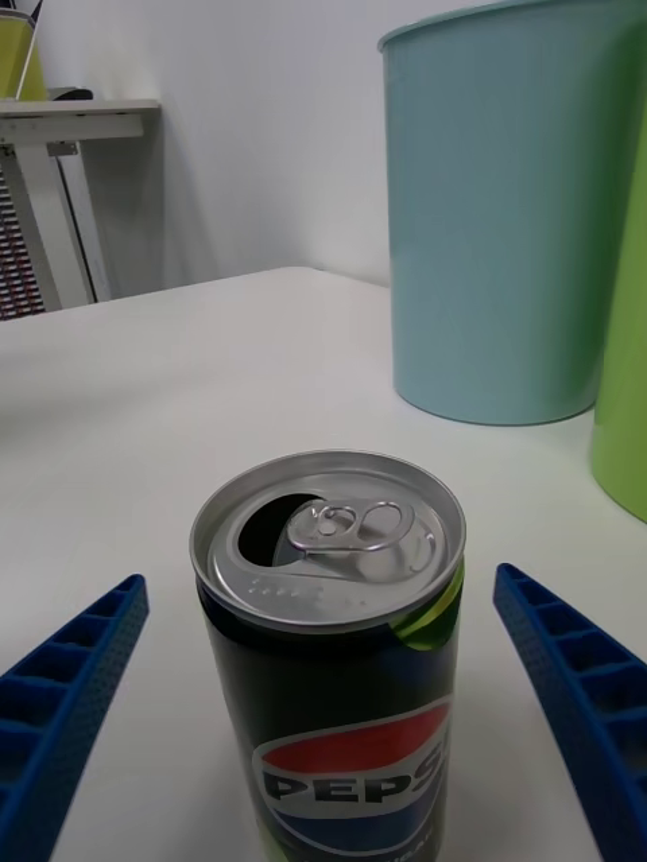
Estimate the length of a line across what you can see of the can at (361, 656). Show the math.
Actual span ≈ 4.5 cm
Endpoints: (214, 656), (456, 656)
Span in the image = 456 − 214 = 242 px
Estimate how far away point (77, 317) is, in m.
0.678
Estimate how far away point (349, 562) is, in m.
0.092
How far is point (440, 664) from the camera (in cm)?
9.4
